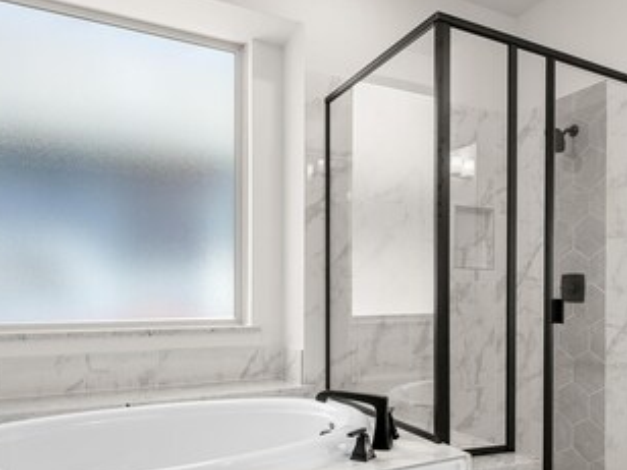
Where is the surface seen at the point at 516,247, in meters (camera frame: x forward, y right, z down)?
(2.08, 0.80, 0.05)

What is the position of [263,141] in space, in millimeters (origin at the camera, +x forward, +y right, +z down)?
(2903, -233, -459)

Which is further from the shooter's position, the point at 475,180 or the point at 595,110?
the point at 595,110

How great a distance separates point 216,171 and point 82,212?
0.65 meters

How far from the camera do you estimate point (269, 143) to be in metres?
2.91

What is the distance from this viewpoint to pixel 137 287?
2.69 m

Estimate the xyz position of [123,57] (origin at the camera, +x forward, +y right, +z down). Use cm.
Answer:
(279, -86, -80)

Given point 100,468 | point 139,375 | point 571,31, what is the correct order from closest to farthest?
point 100,468 → point 139,375 → point 571,31

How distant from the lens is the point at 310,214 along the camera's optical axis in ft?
8.88

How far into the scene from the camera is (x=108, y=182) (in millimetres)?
2689

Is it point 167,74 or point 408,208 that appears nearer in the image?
point 408,208

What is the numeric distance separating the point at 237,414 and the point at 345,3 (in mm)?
2046

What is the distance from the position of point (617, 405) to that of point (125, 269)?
2.39 metres

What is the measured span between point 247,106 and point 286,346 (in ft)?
4.08

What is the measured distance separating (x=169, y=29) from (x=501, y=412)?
234 centimetres

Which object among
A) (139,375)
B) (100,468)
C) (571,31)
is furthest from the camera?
(571,31)

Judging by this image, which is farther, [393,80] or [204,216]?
[204,216]

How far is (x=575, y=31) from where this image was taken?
9.66 feet

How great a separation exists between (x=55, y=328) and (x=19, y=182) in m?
0.65

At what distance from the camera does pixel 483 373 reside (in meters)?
2.01

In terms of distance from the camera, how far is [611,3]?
108 inches

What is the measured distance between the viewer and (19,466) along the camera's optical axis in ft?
6.25

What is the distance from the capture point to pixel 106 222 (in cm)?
267
